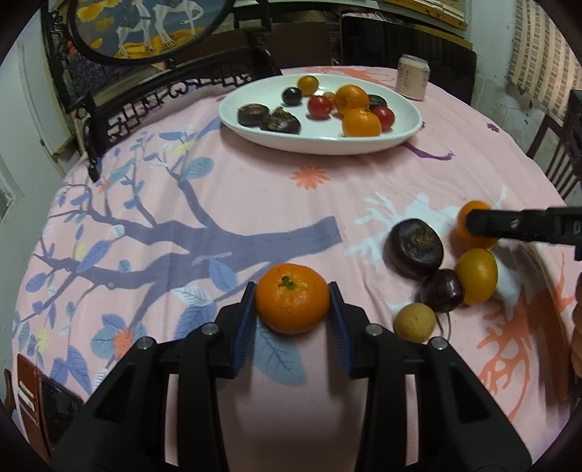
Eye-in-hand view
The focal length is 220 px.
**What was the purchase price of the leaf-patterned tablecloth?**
The purchase price of the tablecloth cannot be determined from the photo.

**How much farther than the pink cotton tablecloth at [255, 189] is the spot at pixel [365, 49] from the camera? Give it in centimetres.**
The additional distance from the camera to the spot at pixel [365, 49], beyond the pink cotton tablecloth at [255, 189], is 144.9 cm.

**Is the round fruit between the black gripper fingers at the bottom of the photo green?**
No, that fruit is orange.

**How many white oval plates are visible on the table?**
One plate

